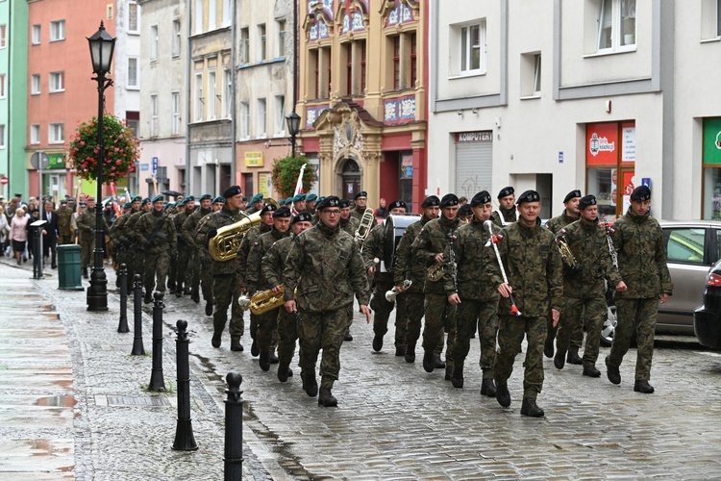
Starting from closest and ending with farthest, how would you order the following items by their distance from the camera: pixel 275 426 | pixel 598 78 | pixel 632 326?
pixel 275 426
pixel 632 326
pixel 598 78

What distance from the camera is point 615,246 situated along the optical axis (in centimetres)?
1326

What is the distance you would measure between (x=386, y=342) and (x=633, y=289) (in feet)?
15.7

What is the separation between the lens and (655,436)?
1017cm

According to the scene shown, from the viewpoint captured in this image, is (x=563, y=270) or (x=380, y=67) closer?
(x=563, y=270)

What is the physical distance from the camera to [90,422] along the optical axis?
1037 cm

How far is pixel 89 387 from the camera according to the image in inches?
483

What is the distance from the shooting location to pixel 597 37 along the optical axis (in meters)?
28.9

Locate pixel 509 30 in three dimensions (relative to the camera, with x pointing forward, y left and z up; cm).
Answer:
(3169, -354, 501)

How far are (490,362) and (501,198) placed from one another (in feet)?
10.6

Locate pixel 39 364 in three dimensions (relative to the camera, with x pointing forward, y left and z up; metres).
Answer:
(13.88, 3.35, -1.29)

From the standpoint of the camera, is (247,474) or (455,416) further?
(455,416)

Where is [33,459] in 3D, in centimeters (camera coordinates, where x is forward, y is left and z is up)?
(887, 219, -146)

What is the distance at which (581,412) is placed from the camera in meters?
11.4

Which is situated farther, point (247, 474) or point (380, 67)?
point (380, 67)

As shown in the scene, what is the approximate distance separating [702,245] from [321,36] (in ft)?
89.7

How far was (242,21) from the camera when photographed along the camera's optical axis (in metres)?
48.1

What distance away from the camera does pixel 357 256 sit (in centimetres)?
1222

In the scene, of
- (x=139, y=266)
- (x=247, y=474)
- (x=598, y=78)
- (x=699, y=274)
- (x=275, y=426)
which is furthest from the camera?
(x=598, y=78)

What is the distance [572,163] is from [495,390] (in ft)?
57.2

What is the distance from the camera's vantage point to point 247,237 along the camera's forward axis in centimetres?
1506

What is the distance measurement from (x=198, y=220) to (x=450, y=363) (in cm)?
1103

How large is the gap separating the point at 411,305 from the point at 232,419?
26.5 ft
